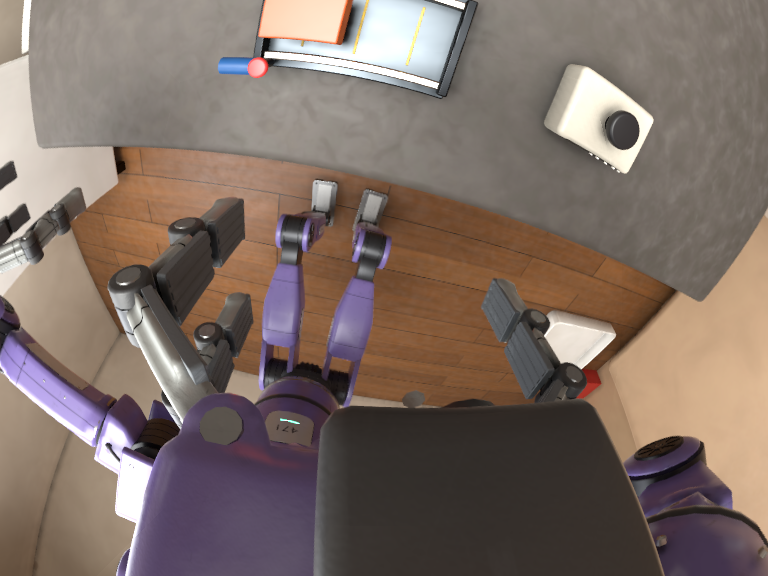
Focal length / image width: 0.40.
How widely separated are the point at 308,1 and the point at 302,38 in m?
0.039

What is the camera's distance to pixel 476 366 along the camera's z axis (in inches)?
78.68

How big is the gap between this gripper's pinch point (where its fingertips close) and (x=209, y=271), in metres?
0.080

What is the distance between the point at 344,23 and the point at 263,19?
0.078 meters

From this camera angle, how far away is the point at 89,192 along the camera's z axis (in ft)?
2.681

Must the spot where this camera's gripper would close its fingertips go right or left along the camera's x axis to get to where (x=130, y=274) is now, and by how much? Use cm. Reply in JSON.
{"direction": "left", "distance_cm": 6.6}

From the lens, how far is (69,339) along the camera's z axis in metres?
1.343

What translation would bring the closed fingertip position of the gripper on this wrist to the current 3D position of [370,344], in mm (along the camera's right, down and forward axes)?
(-77, 354, 1700)

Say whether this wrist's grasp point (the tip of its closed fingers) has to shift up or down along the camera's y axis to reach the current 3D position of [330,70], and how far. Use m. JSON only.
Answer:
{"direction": "up", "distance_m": 0.240}

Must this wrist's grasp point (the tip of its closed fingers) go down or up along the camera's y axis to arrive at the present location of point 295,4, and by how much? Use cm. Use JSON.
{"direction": "up", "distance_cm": 25.5}

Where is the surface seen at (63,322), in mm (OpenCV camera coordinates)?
(-2272, 245, 1274)

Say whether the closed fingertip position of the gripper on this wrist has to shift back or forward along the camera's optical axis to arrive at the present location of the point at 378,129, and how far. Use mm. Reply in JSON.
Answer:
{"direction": "forward", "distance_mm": 185}

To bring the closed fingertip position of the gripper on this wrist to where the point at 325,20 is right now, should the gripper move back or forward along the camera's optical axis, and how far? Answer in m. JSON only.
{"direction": "forward", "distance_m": 0.042}

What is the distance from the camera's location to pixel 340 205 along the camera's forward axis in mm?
1220

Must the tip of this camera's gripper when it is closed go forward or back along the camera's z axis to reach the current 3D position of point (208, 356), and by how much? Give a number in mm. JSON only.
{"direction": "back", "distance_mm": 40}

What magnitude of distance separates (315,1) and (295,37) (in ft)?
0.134

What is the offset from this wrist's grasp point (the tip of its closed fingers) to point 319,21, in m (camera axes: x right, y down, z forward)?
(-0.052, -0.238, 0.043)

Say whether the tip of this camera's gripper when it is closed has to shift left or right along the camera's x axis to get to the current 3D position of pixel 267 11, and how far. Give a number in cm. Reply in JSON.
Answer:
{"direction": "left", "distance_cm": 10.3}

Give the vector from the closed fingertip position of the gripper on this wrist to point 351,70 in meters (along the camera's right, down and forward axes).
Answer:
(-0.030, -0.238, 0.123)

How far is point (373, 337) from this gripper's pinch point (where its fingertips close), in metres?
1.679
